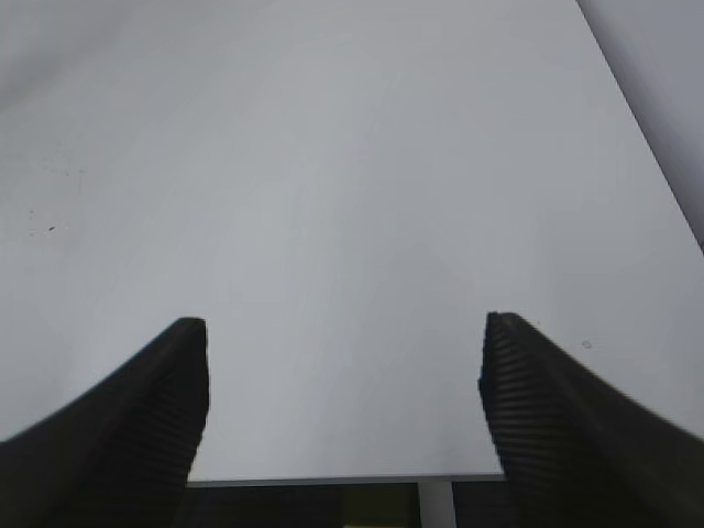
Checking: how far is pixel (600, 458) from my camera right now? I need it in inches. 2.8
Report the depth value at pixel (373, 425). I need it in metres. 0.336
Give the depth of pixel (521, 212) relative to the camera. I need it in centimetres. 44.3
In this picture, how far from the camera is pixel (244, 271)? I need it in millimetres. 396
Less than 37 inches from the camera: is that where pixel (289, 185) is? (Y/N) Y
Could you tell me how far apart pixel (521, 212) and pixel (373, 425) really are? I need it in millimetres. 215
